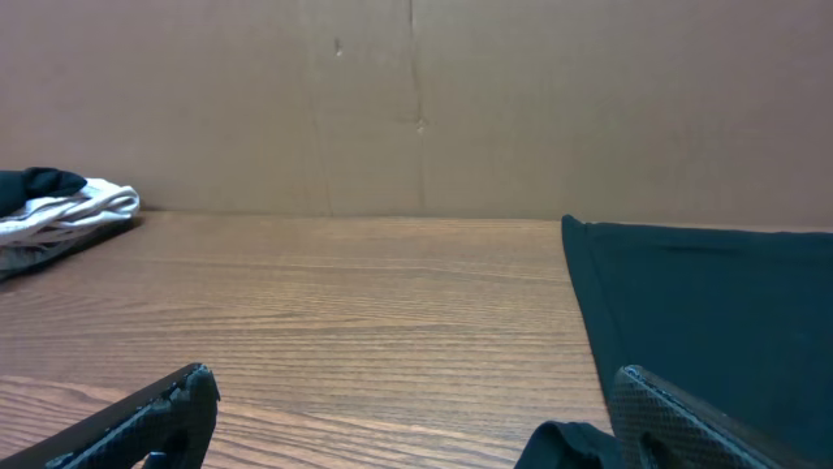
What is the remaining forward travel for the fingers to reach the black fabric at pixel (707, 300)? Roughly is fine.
0.28 meters
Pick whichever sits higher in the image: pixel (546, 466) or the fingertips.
the fingertips
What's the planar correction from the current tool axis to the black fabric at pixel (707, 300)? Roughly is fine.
0.29 meters to the right, 0.16 meters down
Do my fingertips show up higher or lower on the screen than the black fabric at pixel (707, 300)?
lower
